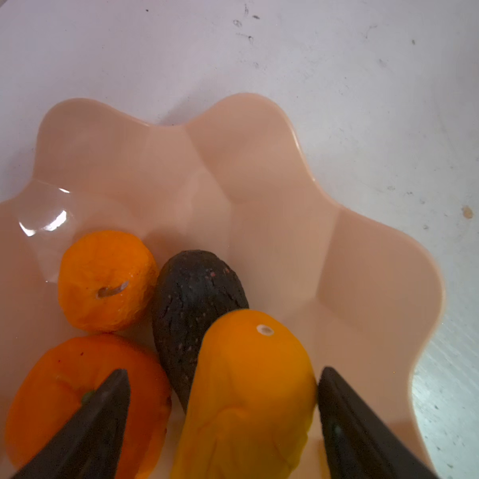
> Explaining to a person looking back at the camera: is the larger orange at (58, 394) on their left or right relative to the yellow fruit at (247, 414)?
Right.
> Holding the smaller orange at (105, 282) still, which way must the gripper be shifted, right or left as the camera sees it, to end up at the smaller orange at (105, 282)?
Left.
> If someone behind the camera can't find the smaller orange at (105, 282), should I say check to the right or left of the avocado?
Left.
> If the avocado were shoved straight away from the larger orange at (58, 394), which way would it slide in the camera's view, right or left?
Right.
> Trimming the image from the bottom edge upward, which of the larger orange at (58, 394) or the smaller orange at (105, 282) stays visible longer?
The smaller orange.
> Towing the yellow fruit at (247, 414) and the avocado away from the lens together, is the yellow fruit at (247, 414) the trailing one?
Yes.
